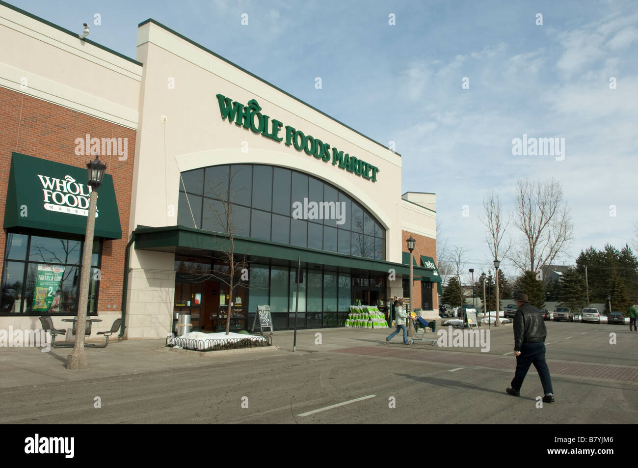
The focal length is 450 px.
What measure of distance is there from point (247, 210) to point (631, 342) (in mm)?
19247

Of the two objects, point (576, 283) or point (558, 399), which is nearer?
point (558, 399)

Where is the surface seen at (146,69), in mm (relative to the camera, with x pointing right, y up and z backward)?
(-6724, 6408, -17688)

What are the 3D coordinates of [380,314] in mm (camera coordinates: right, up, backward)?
(3875, -5074, -28781)

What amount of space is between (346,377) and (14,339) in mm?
10436

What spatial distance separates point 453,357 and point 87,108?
1510cm

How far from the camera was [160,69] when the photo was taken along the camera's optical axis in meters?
18.2

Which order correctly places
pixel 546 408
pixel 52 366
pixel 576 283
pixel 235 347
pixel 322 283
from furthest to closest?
pixel 576 283, pixel 322 283, pixel 235 347, pixel 52 366, pixel 546 408

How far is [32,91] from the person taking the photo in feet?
48.2

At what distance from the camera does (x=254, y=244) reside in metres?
18.9

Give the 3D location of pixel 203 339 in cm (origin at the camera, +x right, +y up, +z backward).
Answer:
(-358, -328, -1411)

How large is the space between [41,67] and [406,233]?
2678 cm

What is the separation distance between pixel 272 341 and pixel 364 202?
13.9m

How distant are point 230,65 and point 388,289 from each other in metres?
18.6

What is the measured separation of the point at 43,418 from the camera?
629 cm

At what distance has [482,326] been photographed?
33.6 metres

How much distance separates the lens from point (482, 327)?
31.7 m

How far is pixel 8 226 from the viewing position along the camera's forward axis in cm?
1349

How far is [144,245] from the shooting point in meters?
16.7

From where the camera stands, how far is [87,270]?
11.1m

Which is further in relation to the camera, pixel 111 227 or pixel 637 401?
pixel 111 227
